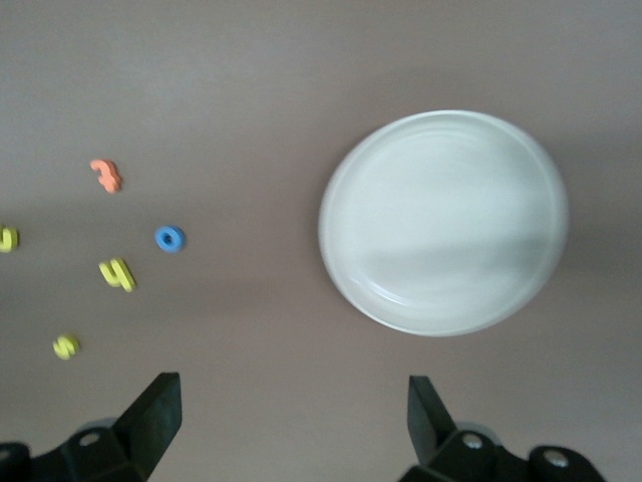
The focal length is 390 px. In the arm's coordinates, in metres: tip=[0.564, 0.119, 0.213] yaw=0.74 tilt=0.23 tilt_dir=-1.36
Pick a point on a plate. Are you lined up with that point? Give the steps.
Plate: at (444, 215)
Spot straight below the gripper: (334, 242)
Error right in the image ~ 0.096 m
Error up in the image ~ 0.023 m
Image right, in the arm's axes = (cos(yaw), sin(yaw)) = (cos(0.74), sin(0.74)) = (0.738, 0.674)
Image up, in the arm's axes = (-sin(yaw), cos(yaw)) = (-0.674, 0.738)
Move = error right * image right + error up * image up = 0.096 * (0.738, 0.674) + 0.023 * (-0.674, 0.738) = (0.055, 0.082) m
New position = tip + move = (0.564, 0.119) + (0.055, 0.082) = (0.619, 0.201) m
Length of the move = sqrt(0.055**2 + 0.082**2) = 0.099 m
Lined up (within 0.02 m)? 0.099 >= 0.02, so no
